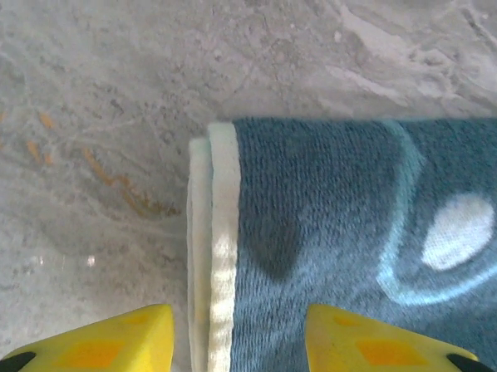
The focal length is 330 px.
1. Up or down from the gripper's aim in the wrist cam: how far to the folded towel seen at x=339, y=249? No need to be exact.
Up 2 cm
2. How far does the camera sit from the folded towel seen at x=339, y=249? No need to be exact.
~9 cm
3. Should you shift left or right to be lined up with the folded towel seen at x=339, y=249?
Right
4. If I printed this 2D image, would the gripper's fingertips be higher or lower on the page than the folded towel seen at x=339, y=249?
Lower
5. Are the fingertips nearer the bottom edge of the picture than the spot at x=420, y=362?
No
